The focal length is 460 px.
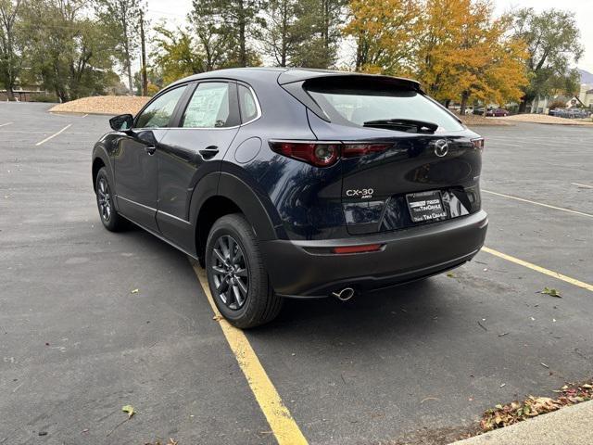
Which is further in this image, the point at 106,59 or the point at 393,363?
the point at 106,59

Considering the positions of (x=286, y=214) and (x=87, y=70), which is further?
(x=87, y=70)

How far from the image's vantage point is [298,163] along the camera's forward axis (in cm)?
261

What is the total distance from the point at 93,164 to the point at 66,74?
62.7m

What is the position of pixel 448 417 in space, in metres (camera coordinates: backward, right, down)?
(-2.32, 0.77, 0.99)

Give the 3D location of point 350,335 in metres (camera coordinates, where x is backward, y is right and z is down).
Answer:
(-3.14, 0.37, 0.77)

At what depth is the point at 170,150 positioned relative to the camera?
3729mm

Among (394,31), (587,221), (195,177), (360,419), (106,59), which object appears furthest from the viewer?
(106,59)

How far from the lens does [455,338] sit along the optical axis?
10.3 ft

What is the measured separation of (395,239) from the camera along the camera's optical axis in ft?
8.98

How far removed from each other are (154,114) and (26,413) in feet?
9.50

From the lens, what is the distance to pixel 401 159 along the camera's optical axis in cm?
275

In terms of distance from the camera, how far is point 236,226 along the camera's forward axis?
9.81 ft

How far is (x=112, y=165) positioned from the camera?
4.95 m

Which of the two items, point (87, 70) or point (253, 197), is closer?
point (253, 197)

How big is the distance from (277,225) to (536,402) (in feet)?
5.55

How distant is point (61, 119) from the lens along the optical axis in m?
25.5

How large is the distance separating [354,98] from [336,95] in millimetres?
131

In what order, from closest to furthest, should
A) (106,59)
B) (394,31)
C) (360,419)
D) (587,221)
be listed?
(360,419), (587,221), (394,31), (106,59)

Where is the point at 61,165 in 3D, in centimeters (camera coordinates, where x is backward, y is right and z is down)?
(-1020, -524, -127)

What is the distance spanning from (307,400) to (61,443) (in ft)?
3.90

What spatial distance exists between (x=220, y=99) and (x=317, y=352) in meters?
1.96

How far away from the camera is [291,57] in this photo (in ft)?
122
